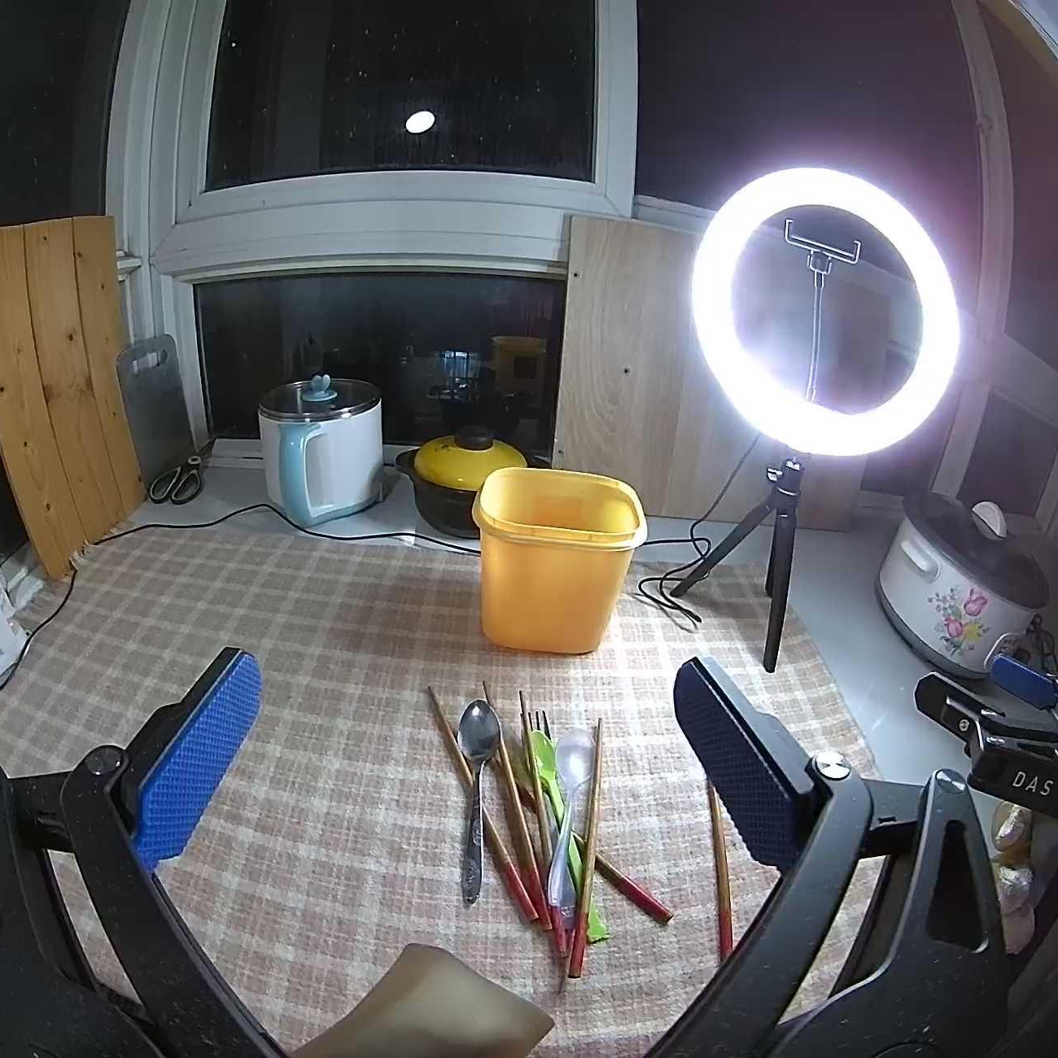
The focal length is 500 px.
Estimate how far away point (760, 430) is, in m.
0.397
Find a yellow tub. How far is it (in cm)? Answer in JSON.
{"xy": [557, 534], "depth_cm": 38.9}
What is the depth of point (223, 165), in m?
0.571
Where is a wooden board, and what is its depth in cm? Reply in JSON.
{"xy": [51, 487], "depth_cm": 48.1}
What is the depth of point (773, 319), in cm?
58.6
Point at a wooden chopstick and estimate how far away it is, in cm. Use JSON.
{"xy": [449, 736], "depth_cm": 38.2}
